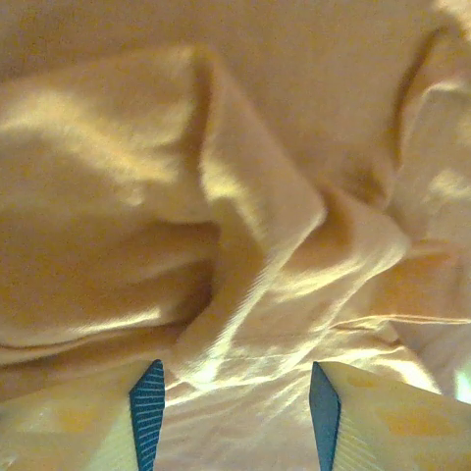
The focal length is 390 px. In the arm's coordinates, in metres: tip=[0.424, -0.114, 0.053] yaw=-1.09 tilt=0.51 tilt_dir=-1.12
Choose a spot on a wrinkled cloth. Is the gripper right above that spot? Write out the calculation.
Wrinkled cloth: pixel (240, 246)
Going straight down, the gripper lands at: (213, 323)
Gap right in the picture ≈ 0.008 m
Gap up in the picture ≈ 0.023 m
Picture right, in the arm's axes = (cos(yaw), sin(yaw)) = (cos(-1.09), sin(-1.09)) = (0.462, -0.887)
Picture up, in the arm's axes = (-sin(yaw), cos(yaw)) = (0.887, 0.462)
Move = gap right × picture right + gap up × picture up = 0.008 × (0.462, -0.887) + 0.023 × (0.887, 0.462) = (0.024, 0.004) m
New position = tip + move = (0.424, -0.114) + (0.024, 0.004) = (0.448, -0.110) m
Length of the move = √(0.024² + 0.004²) = 0.024 m
Lined up (within 0.02 m)? 0.024 ≥ 0.02, so no
